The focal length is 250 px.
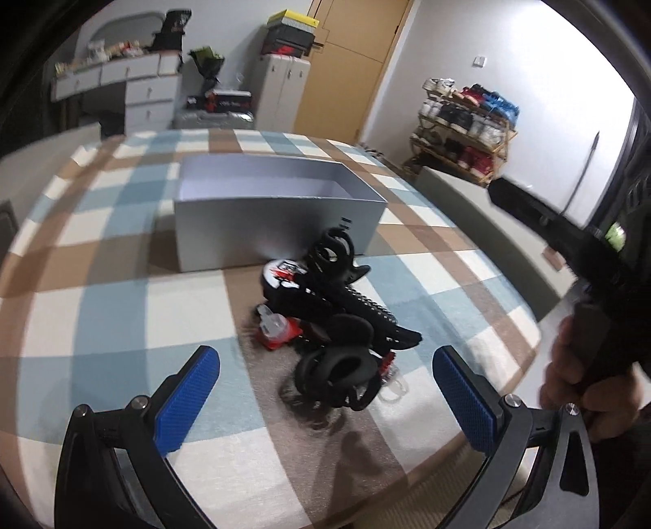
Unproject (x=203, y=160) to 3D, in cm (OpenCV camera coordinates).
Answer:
(-11.9, -11.4, 20.3)

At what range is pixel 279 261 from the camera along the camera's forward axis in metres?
0.213

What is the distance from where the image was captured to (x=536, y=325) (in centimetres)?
28.0

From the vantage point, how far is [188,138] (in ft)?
1.322

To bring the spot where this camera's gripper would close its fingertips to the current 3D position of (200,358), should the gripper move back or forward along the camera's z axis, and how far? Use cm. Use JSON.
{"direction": "back", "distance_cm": 4.0}

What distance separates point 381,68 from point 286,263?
2.567m

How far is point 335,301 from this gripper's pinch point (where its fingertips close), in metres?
0.032

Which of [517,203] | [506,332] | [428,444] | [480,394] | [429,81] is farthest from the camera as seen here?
[429,81]

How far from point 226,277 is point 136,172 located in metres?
0.267

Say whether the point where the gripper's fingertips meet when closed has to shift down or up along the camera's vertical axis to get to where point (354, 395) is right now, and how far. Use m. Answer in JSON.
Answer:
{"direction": "down", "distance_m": 0.023}

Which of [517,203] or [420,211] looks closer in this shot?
[517,203]

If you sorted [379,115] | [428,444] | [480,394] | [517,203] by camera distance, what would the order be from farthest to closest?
[379,115] > [428,444] > [517,203] > [480,394]

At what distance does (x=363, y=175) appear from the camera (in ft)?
1.535

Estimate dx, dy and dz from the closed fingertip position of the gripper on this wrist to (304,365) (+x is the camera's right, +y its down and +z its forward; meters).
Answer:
(-0.012, 0.015, 0.005)

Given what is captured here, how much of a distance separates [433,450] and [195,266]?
0.221 metres

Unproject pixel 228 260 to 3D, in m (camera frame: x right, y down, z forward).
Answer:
(-0.078, -0.014, 0.191)

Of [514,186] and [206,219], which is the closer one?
[514,186]

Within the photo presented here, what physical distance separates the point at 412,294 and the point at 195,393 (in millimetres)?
212

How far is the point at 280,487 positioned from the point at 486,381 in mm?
112

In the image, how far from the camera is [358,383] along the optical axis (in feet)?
0.375

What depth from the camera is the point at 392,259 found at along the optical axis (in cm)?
27.4

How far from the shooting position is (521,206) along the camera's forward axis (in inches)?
3.69

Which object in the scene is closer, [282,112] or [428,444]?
[428,444]

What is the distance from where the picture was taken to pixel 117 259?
163 millimetres

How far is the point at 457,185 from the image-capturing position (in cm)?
49.6

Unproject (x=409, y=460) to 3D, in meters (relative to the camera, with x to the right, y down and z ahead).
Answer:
(0.053, 0.116, 0.122)

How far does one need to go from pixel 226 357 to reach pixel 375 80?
8.623 ft
